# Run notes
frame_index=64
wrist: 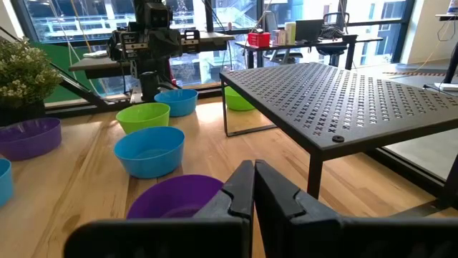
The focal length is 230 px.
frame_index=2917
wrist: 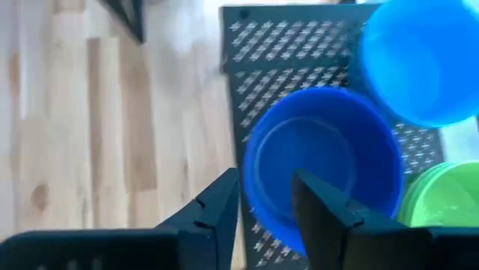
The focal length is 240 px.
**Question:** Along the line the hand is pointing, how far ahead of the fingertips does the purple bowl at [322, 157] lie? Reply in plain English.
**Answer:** That'd be 10.7 cm.

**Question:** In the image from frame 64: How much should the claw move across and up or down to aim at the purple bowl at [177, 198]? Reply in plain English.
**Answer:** Move 8.5 cm to the left and 14.0 cm down to align with the purple bowl at [177, 198].

